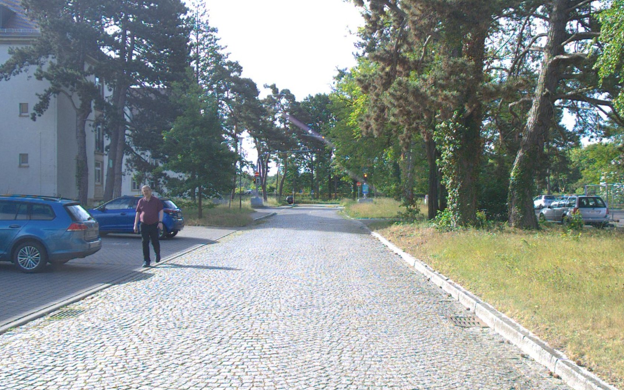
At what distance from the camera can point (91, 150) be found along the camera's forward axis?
50.9 metres

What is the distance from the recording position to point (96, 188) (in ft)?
170

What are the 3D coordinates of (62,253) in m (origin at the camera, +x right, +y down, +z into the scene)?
(-5.05, 1.13, 12.56)

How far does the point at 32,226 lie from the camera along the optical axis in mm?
12533

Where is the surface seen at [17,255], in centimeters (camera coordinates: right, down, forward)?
(-595, 116, 1253)

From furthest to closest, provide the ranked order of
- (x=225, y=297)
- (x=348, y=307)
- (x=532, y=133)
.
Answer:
(x=532, y=133)
(x=225, y=297)
(x=348, y=307)

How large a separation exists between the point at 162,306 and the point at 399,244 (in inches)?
409

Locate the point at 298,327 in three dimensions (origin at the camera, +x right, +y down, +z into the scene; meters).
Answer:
(-0.16, 1.49, 7.21)

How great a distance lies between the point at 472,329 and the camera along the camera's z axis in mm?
7477

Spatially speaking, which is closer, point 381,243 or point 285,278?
point 285,278

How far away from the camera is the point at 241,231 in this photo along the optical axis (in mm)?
27192

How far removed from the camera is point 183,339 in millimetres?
6581

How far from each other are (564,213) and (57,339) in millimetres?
24309

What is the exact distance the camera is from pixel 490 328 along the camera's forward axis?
24.7 ft

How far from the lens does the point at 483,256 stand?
39.4ft

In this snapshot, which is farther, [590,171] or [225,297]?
[590,171]

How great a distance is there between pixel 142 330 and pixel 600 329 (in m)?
4.98

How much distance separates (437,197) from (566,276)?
66.6ft

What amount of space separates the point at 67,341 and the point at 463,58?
13312 millimetres

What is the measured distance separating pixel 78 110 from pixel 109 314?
3629 centimetres

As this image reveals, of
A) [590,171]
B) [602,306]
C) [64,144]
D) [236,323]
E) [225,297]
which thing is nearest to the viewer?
[602,306]

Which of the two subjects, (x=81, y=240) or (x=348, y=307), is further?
(x=81, y=240)

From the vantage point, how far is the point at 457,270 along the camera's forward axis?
11144mm
